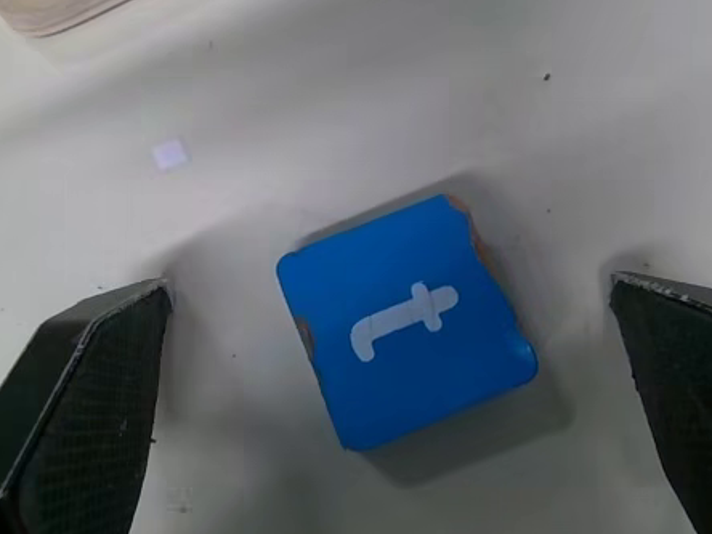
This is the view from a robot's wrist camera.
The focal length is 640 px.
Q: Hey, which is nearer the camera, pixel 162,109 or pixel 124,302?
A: pixel 124,302
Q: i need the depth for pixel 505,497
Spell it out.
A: ten centimetres
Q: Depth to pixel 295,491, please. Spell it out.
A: ten centimetres
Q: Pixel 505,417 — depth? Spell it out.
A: eleven centimetres
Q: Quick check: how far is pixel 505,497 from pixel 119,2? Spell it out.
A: eleven centimetres
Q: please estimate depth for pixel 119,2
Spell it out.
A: twelve centimetres
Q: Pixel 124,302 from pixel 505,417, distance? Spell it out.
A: six centimetres
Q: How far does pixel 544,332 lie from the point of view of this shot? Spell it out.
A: eleven centimetres
